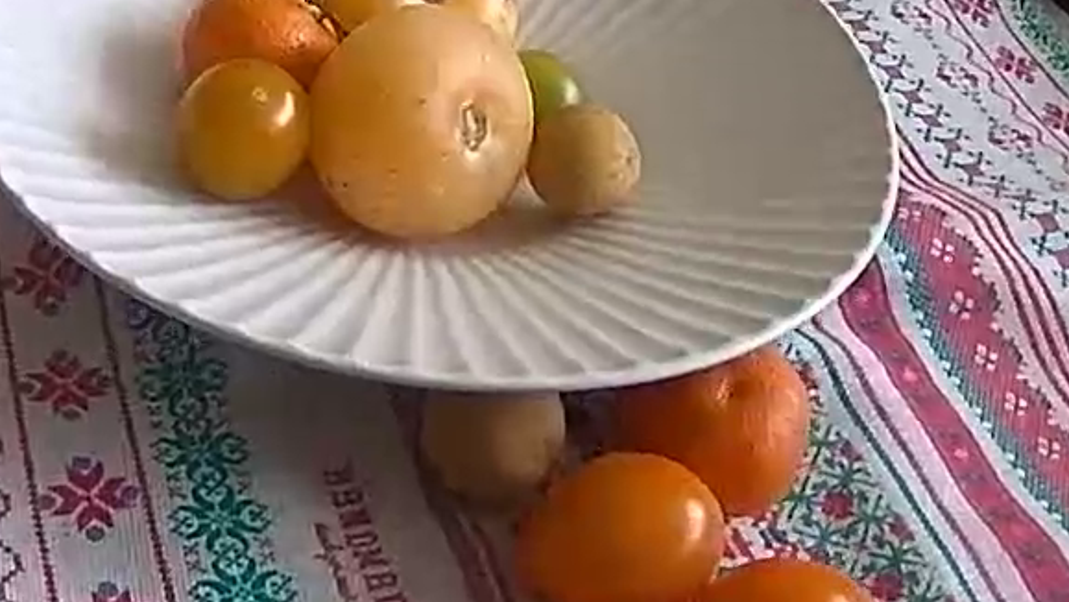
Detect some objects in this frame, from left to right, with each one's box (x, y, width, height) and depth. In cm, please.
- yellow tomato: [177, 59, 133, 142], 27.9 cm
- yellow tomato: [310, 6, 222, 234], 28.3 cm
- small brown potato: [419, 391, 148, 117], 26.0 cm
- small brown potato: [526, 103, 115, 115], 30.0 cm
- orange tomato: [611, 345, 201, 170], 25.8 cm

